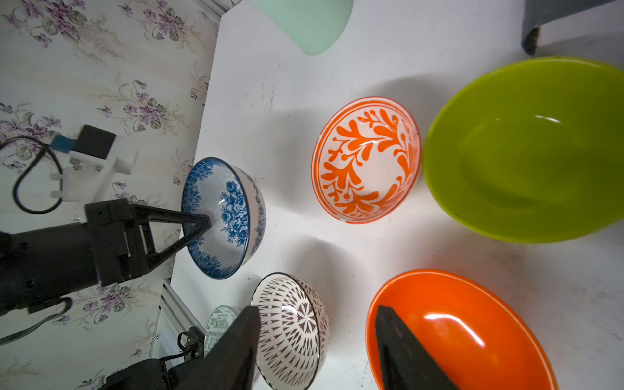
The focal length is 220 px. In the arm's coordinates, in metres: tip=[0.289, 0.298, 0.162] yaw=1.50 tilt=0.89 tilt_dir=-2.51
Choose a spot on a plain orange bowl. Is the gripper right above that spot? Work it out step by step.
Plain orange bowl: pixel (473, 335)
Going straight down, the gripper lands at: (393, 282)
Error right in the picture ≈ 0.045 m
Error up in the picture ≈ -0.038 m
Picture right, in the arm's axes = (cos(yaw), sin(yaw)) = (cos(1.50), sin(1.50)) = (0.071, 0.997)
Picture up, in the arm's axes = (-sin(yaw), cos(yaw)) = (-0.997, 0.071)
Move = error right * picture right + error up * picture up = 0.045 * (0.071, 0.997) + (-0.038) * (-0.997, 0.071) = (0.041, 0.042) m
Target = tip + move = (0.289, 0.298) + (0.041, 0.042) = (0.330, 0.340) m
Distance to move = sqrt(0.041^2 + 0.042^2) = 0.059 m
Lined up (within 0.02 m)? 0.059 >= 0.02, so no
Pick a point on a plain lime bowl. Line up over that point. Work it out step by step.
Plain lime bowl: pixel (523, 157)
Going straight down, the gripper lands at: (393, 282)
Error right in the picture ≈ 0.089 m
Error up in the picture ≈ 0.091 m
Picture right, in the arm's axes = (cos(yaw), sin(yaw)) = (cos(1.50), sin(1.50)) = (0.071, 0.997)
Picture up, in the arm's axes = (-sin(yaw), cos(yaw)) = (-0.997, 0.071)
Move = error right * picture right + error up * picture up = 0.089 * (0.071, 0.997) + 0.091 * (-0.997, 0.071) = (-0.084, 0.095) m
Target = tip + move = (0.289, 0.298) + (-0.084, 0.095) = (0.205, 0.393) m
Distance to move = sqrt((-0.084)^2 + 0.095^2) = 0.127 m
Lined up before the move (within 0.02 m)? 0.127 >= 0.02, so no
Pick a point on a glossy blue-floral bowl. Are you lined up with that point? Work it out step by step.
Glossy blue-floral bowl: pixel (222, 194)
Going straight down, the gripper lands at: (393, 282)
Error right in the picture ≈ -0.190 m
Error up in the picture ≈ 0.079 m
Picture right, in the arm's axes = (cos(yaw), sin(yaw)) = (cos(1.50), sin(1.50)) = (0.071, 0.997)
Picture up, in the arm's axes = (-sin(yaw), cos(yaw)) = (-0.997, 0.071)
Move = error right * picture right + error up * picture up = -0.190 * (0.071, 0.997) + 0.079 * (-0.997, 0.071) = (-0.092, -0.184) m
Target = tip + move = (0.289, 0.298) + (-0.092, -0.184) = (0.197, 0.114) m
Distance to move = sqrt((-0.092)^2 + (-0.184)^2) = 0.206 m
Lined up (within 0.02 m)? 0.206 >= 0.02, so no
